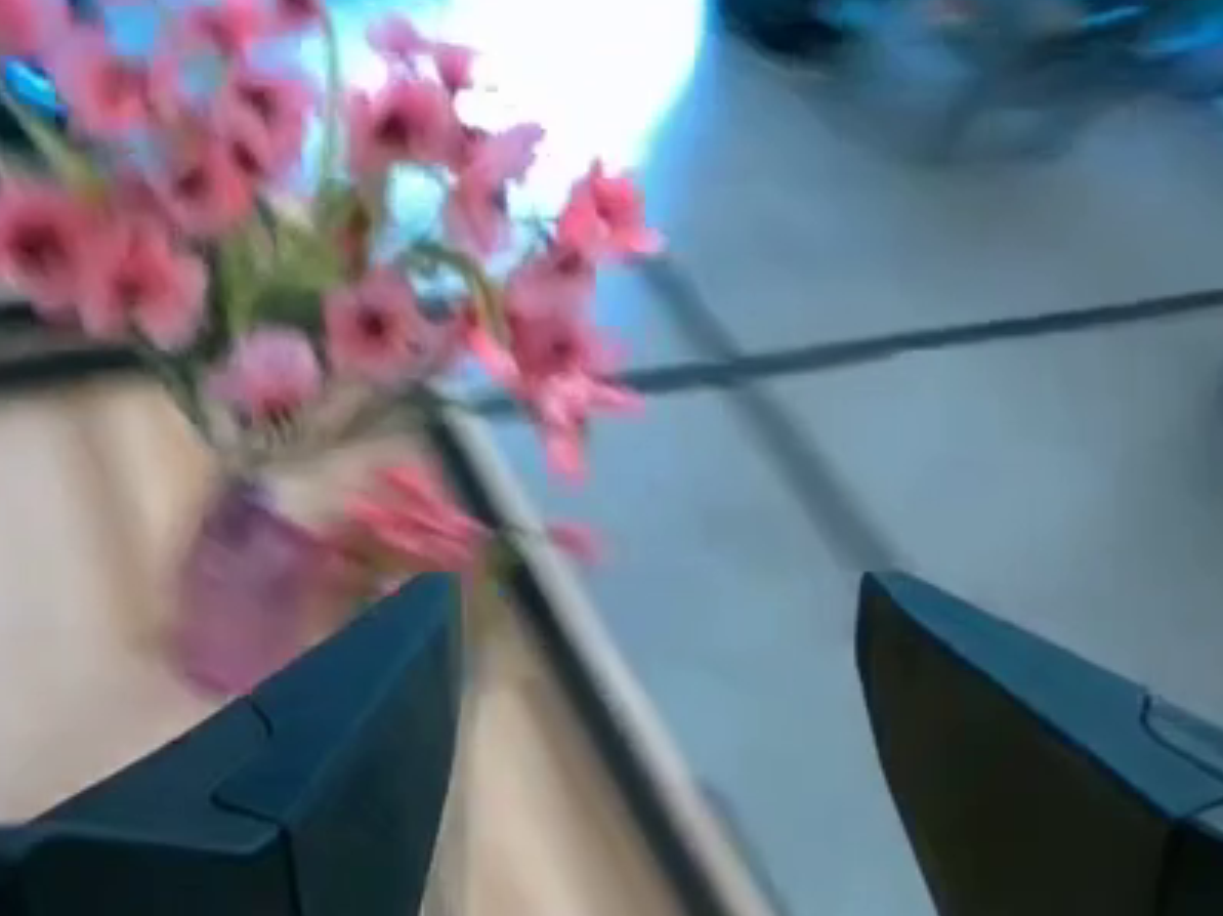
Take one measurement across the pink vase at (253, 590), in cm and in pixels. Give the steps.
True span ≈ 6.3 cm
Endpoints: (183, 577), (313, 602)
Span in the image = sqrt((313 - 183)^2 + (602 - 577)^2) = 132 px
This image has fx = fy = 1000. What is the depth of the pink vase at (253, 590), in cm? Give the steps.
Distance = focal length * true span / span in the image = 1000 * 6.3 / 132 = 47.7 cm
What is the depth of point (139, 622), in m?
0.524
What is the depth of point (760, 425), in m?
2.079
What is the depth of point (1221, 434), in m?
2.543
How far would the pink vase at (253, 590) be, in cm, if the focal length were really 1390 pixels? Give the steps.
Distance = focal length * true span / span in the image = 1390 * 6.3 / 132 = 66.3 cm
